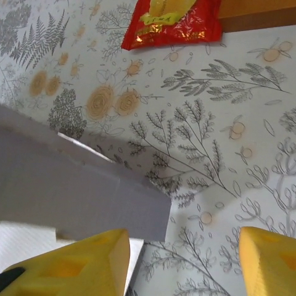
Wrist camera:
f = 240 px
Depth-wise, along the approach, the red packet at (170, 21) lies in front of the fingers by 6.9 inches.
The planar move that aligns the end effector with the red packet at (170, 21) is 0.4 inches left and 3.3 inches up.
